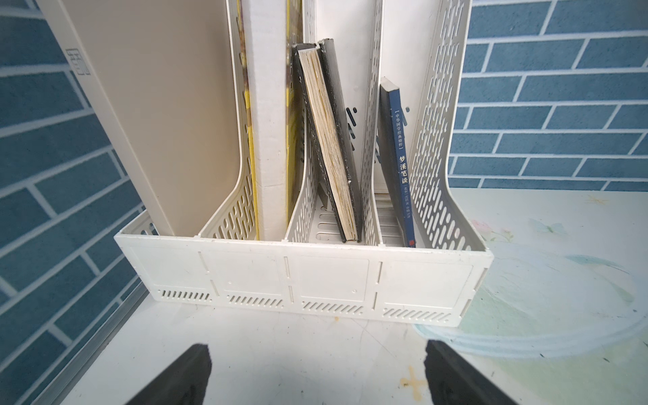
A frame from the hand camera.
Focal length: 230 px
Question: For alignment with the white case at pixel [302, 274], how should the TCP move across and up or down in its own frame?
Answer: Move the gripper 13 millimeters left and 49 millimeters down.

